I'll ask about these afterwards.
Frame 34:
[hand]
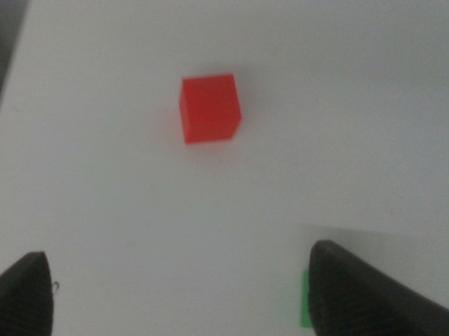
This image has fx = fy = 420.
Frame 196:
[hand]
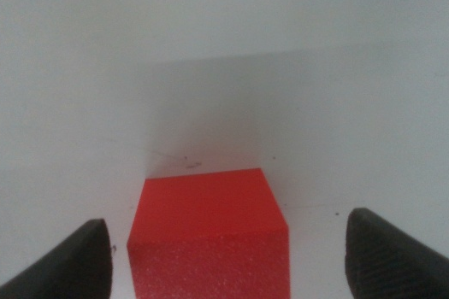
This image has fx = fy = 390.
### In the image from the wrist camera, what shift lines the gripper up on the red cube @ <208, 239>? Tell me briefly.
Move 0.7 centimeters to the left and 0.2 centimeters up to align with the red cube @ <208, 239>.

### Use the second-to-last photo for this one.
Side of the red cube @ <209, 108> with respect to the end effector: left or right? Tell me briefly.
right

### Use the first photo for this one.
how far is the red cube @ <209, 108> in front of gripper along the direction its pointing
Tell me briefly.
Estimated 27.8 centimeters.

